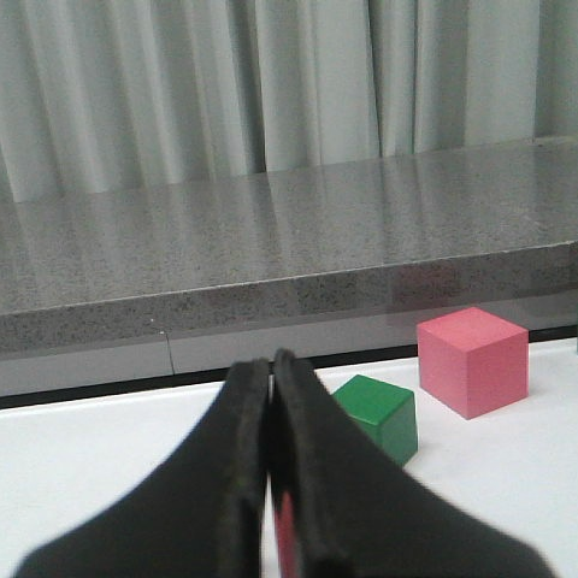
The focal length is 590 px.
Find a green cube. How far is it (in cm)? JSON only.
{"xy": [382, 408], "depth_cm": 40.6}
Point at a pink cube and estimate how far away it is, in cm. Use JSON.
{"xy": [473, 352], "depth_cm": 44.6}
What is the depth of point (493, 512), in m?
0.37
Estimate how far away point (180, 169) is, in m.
1.15
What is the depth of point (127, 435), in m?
0.50
